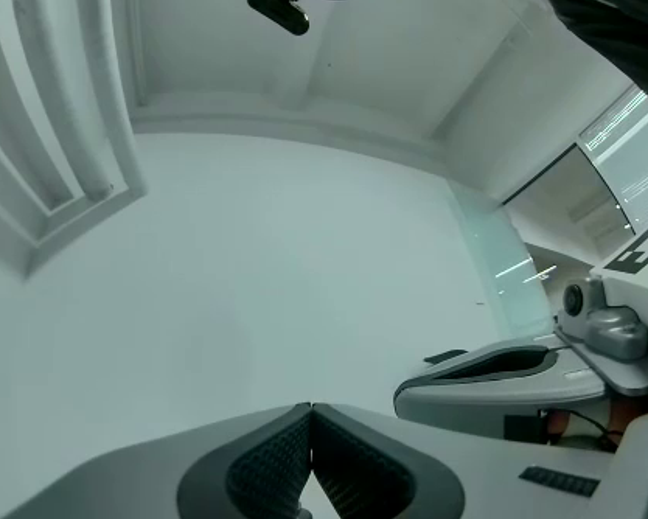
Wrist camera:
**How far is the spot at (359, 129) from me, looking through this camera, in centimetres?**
203.4cm

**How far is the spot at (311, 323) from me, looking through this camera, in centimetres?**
88.8cm

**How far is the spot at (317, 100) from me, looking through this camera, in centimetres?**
206.1cm

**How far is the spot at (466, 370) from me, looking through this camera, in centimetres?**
12.1cm

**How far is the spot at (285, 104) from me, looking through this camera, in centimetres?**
183.5cm

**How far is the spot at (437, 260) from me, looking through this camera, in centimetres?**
135.0cm

